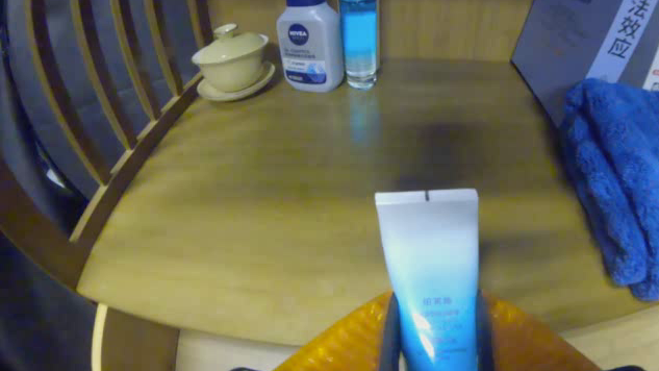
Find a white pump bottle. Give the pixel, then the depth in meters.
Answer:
(309,41), 0.303 meters

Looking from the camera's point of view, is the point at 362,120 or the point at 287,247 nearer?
the point at 287,247

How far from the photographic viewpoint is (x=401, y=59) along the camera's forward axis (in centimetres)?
39.3

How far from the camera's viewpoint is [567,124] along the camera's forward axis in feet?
0.68

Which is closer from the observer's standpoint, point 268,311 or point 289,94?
point 268,311

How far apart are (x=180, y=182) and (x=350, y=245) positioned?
0.535ft

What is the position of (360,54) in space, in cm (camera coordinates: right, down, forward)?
(2.5, -15.3, 32.9)

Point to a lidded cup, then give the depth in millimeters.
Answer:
(231, 59), 314 millimeters

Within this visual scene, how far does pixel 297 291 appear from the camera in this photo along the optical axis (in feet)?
0.62

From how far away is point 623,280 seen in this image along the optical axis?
5.15 inches

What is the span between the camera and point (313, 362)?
0.09 m

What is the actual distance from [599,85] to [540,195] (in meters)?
0.10

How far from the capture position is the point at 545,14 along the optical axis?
0.885 feet

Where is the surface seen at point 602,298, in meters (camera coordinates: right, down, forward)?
(0.150, 0.081, 0.141)

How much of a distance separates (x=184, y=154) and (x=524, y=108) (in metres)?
0.33

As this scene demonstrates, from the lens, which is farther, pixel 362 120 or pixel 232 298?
pixel 362 120

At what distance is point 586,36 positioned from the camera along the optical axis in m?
0.20

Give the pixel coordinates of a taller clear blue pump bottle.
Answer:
(358, 15)

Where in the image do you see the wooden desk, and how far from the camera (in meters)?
(255, 197), 0.250 meters

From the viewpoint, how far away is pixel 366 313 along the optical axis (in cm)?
12.5

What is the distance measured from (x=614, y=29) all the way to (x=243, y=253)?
1.077 feet
